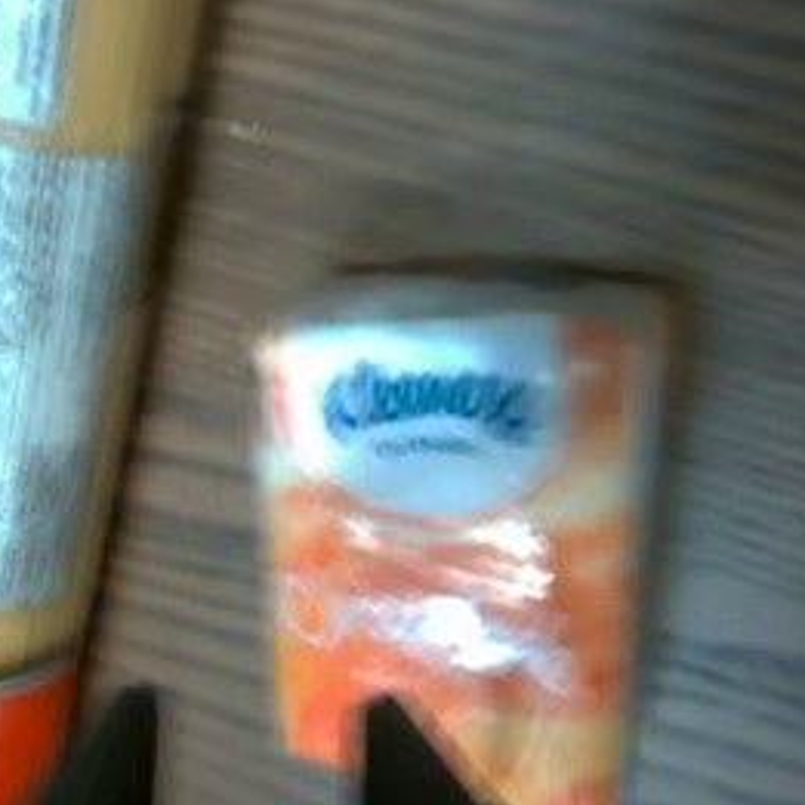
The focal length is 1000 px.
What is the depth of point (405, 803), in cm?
7.0
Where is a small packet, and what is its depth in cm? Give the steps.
Pixel: (454, 380)
Edges: (267, 535), (633, 558)
Apparent size = √((633 − 267)² + (558 − 535)²) = 367 px
Real size ≈ 4.8 cm
Depth = focal length × real size / apparent size = 1000 × 4.8 / 367 = 13.1 cm
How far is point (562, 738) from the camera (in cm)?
13.4
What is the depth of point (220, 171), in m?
0.15
